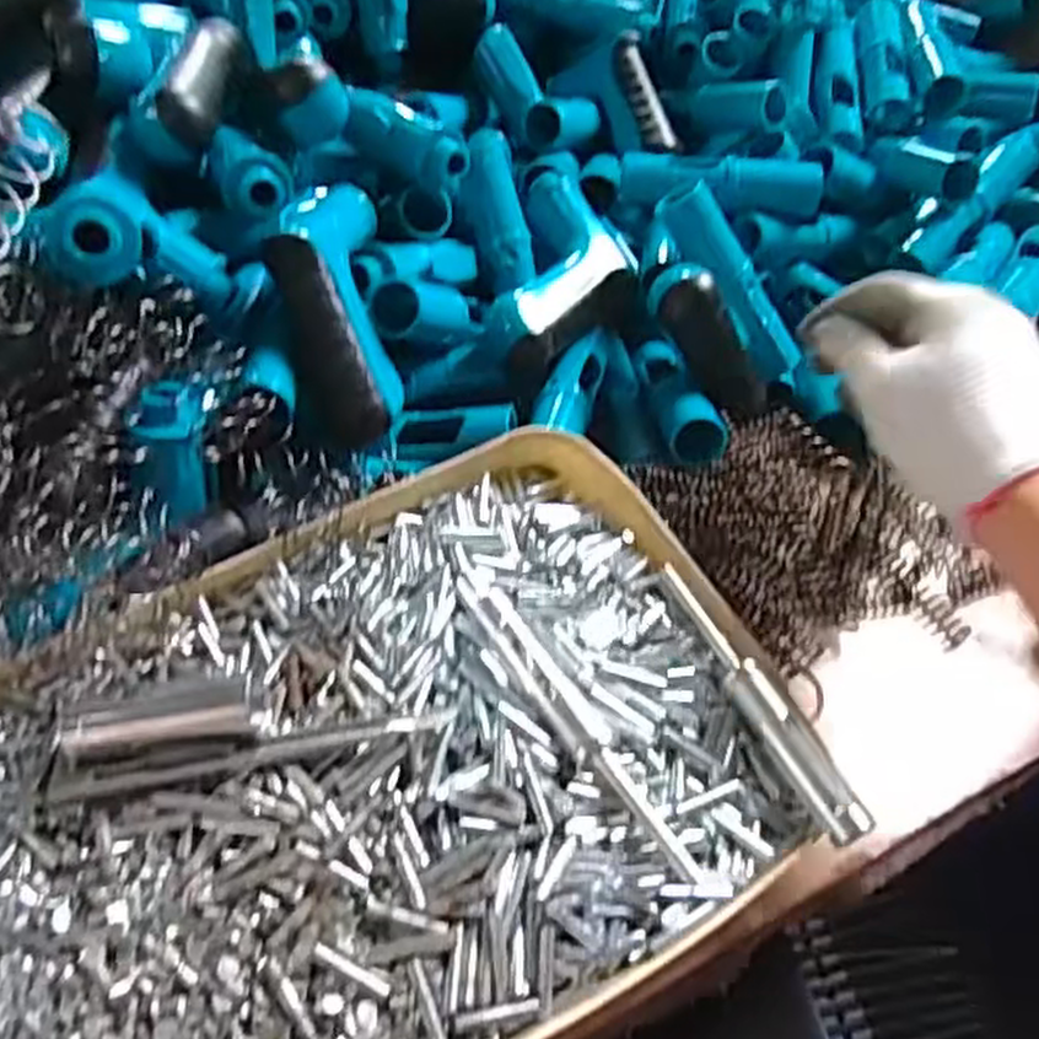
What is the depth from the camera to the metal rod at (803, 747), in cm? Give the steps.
Edges: (738, 669), (858, 839)
True size parallel to the image plane ≈ 7.9 cm
Apparent size = √((858 - 738)² + (839 - 669)²) = 208 px
Focal length ≈ 970 px
Distance = focal length · true size / apparent size = 970 · 7.9 / 208 = 36.8 cm
